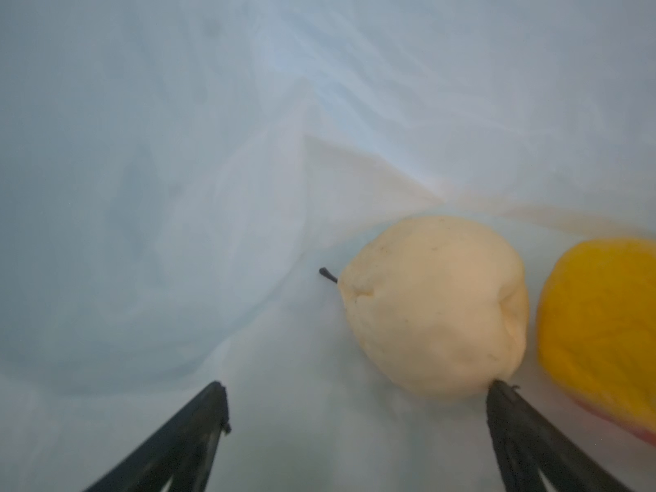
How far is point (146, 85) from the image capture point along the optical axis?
0.294 meters

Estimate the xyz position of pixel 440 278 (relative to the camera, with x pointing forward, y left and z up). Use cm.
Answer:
(9.5, -4.0, -1.1)

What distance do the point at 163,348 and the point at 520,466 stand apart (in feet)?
0.609

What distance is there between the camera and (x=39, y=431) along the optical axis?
0.168 m

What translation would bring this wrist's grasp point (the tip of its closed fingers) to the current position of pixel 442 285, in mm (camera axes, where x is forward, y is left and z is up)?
(-2, -32, 35)

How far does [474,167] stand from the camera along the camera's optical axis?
203 mm

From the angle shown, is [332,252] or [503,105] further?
[503,105]

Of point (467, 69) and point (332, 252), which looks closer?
point (332, 252)

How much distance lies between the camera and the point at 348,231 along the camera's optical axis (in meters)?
0.197

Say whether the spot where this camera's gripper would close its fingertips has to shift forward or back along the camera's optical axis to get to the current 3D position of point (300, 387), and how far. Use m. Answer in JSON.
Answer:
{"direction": "forward", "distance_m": 0.050}

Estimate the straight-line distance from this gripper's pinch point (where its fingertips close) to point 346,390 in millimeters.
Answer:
48

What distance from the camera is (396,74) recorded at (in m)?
0.293

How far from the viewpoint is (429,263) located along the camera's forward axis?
0.099m

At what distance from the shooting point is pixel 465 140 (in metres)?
0.224

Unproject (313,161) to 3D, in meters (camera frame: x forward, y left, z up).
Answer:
(0.260, 0.011, 0.075)

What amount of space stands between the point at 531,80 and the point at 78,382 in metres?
0.426

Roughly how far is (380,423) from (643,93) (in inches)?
12.84

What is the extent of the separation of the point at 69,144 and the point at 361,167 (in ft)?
0.892

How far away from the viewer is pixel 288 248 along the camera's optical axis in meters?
0.202

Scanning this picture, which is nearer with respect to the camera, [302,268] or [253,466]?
[253,466]

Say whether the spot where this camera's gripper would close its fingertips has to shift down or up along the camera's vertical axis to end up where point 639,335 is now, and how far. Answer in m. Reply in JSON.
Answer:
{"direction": "up", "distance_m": 0.022}

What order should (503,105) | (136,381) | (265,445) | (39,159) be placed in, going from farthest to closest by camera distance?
(39,159) > (503,105) > (136,381) > (265,445)

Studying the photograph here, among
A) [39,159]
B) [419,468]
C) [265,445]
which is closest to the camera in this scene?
[419,468]

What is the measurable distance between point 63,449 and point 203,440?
0.130 meters

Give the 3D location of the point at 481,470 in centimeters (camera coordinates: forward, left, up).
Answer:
(10.9, -6.3, -8.6)

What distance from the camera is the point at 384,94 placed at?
0.289 meters

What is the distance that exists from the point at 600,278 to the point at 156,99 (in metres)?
0.371
